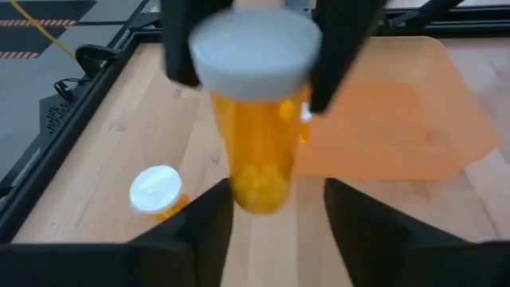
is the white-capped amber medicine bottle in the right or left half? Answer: Left.
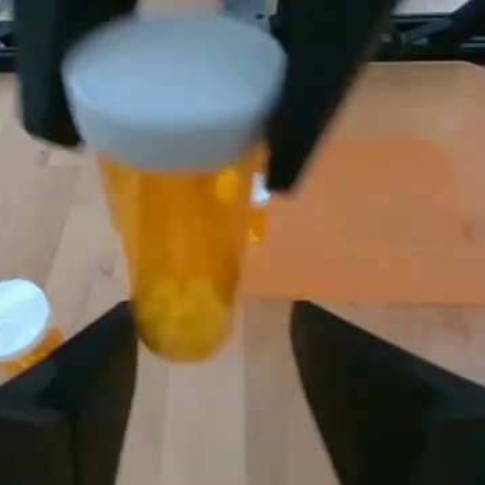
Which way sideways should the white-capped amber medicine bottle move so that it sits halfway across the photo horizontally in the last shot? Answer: Right.
